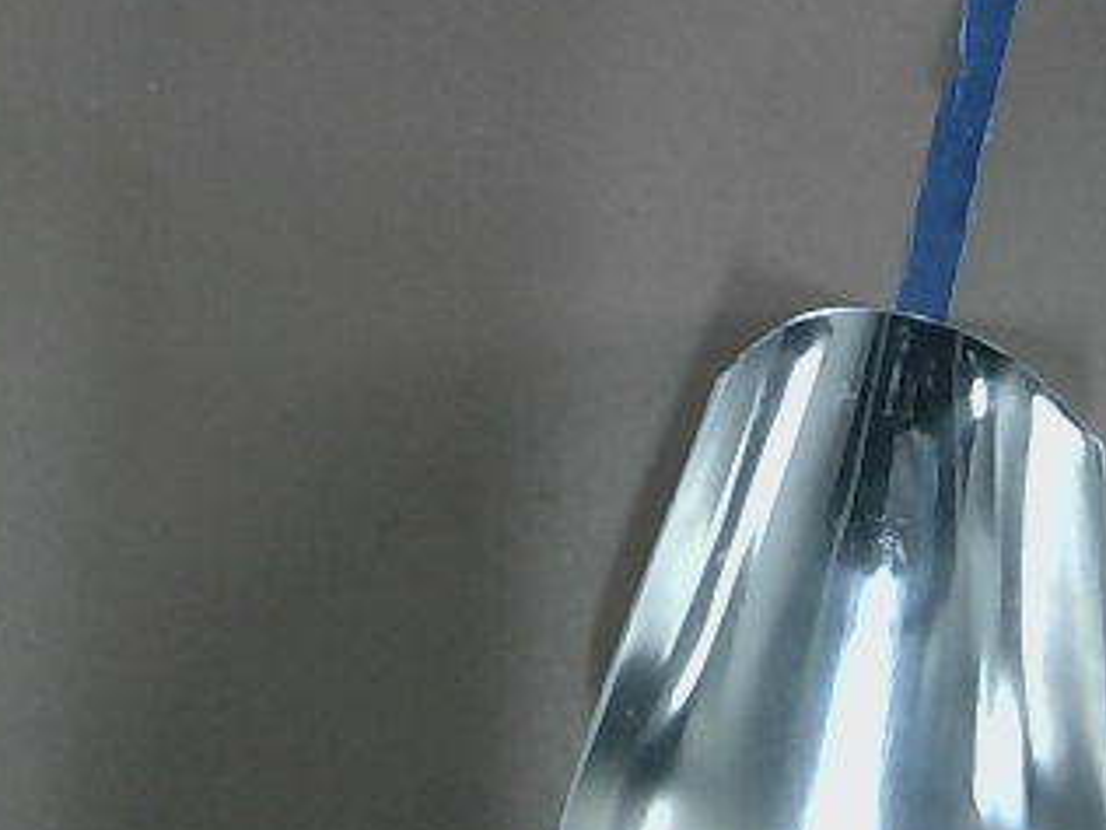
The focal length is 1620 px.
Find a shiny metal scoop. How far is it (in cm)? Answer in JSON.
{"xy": [838, 828], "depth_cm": 28.8}
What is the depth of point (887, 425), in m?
0.293
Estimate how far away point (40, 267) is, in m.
0.314
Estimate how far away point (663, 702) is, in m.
0.293
